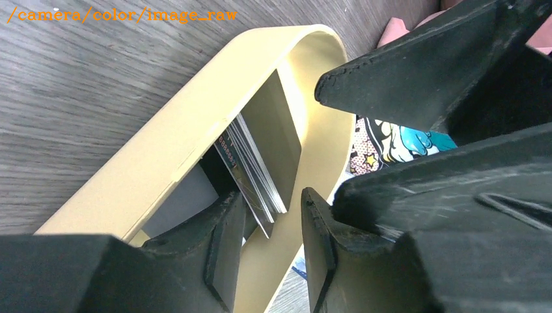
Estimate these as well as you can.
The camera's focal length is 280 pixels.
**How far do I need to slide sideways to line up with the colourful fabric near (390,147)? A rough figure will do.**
Right: 14 cm

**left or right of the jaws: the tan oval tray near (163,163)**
Left

